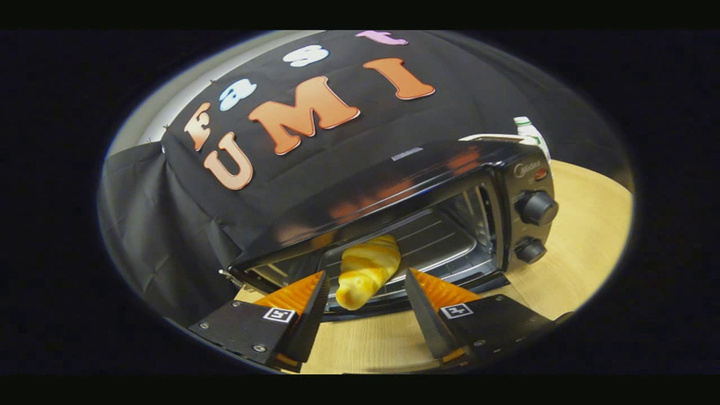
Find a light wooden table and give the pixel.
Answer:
(585, 235)

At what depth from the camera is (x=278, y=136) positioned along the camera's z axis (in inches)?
25.34

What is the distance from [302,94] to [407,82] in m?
0.407

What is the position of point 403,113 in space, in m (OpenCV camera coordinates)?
(0.144, -0.412, 0.591)

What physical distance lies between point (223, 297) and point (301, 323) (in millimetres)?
1163

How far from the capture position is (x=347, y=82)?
53.1 cm

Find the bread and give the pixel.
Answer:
[367,270]

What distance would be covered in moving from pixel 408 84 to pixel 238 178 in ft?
2.944

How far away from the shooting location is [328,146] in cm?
66.7

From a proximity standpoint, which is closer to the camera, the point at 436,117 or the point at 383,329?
the point at 383,329

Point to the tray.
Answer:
(439, 235)

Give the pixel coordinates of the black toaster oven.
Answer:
(394, 185)

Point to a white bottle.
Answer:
(529,132)

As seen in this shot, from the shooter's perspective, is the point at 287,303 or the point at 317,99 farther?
the point at 317,99

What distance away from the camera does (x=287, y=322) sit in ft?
0.200

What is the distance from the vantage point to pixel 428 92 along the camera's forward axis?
537 mm

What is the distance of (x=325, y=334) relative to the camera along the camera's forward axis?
0.714 ft

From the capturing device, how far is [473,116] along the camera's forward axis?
56.9 cm

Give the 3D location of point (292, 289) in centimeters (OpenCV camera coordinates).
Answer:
(-5.1, 6.3, 11.0)

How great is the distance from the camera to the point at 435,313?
0.074m

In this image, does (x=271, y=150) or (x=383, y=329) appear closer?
(x=383, y=329)
